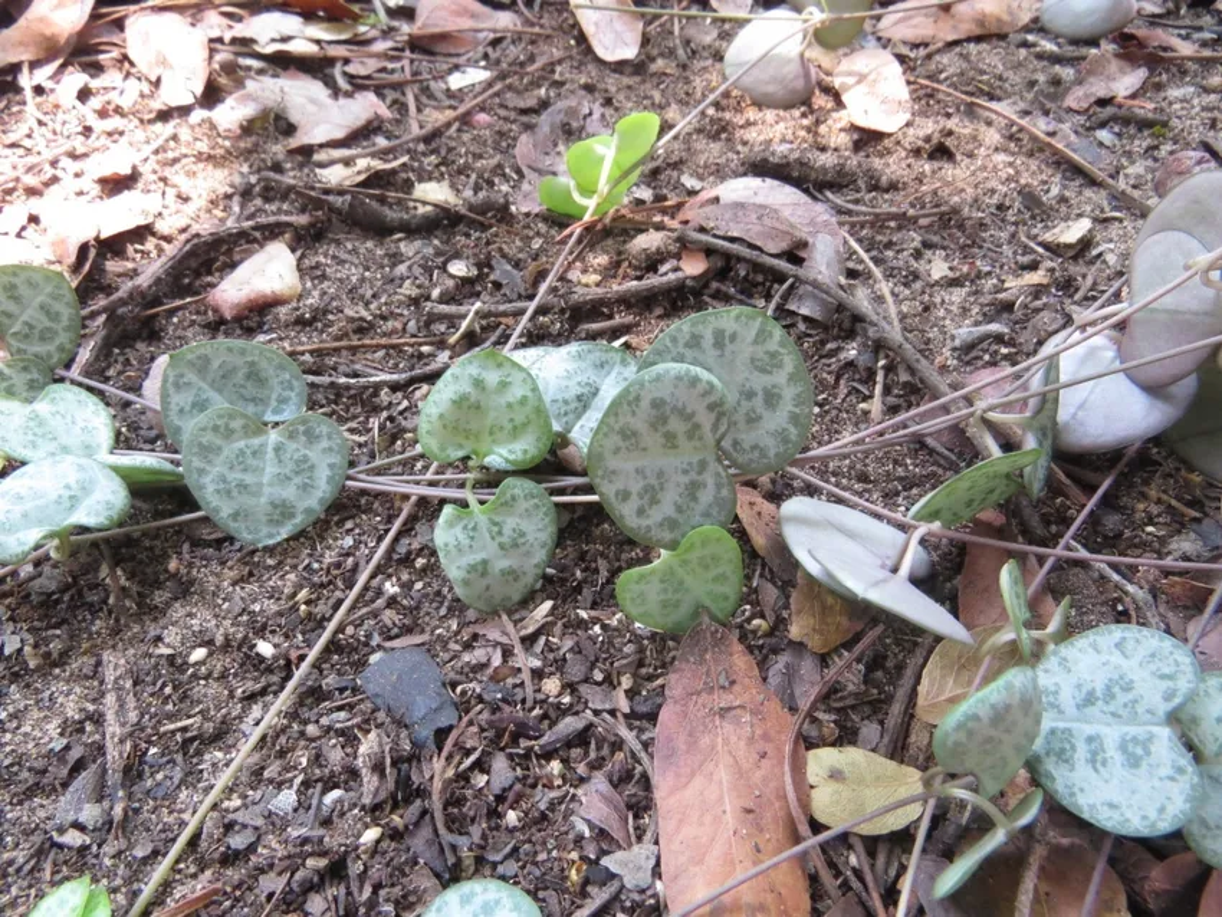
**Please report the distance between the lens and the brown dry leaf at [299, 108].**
about 7.3in

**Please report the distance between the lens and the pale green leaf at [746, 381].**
about 5.0in

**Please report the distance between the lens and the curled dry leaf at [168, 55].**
about 7.4in

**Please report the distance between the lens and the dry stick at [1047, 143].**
about 7.0in

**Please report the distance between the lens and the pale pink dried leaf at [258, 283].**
about 6.4in

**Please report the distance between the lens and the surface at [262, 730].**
about 4.9in

